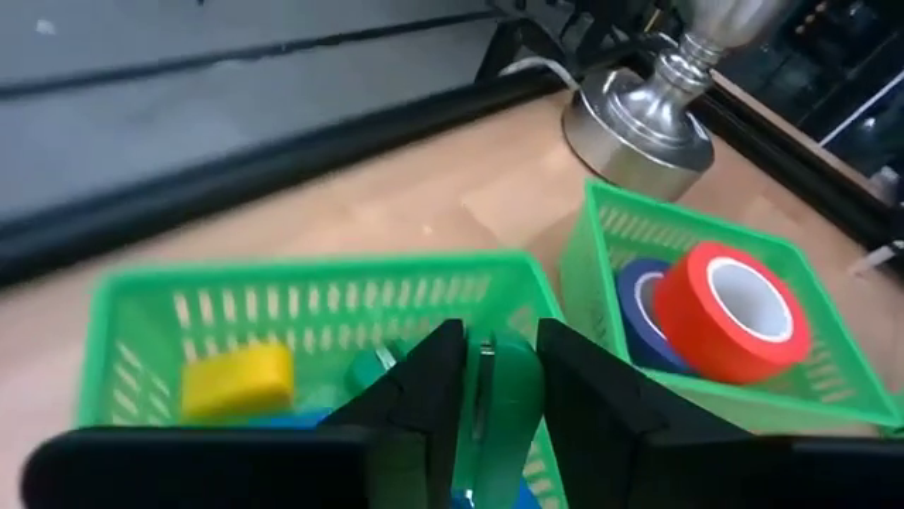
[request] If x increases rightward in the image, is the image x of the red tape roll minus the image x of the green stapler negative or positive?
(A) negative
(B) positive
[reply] B
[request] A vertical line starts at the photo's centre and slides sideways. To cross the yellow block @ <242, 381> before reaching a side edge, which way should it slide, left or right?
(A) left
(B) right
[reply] A
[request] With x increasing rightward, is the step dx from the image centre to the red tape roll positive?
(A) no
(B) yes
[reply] B
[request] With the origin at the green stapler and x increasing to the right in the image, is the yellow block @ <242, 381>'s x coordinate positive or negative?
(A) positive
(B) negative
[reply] B
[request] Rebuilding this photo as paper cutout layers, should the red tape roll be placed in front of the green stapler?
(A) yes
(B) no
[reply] B
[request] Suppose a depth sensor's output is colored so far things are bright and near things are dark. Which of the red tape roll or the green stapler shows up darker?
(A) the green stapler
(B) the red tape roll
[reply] A
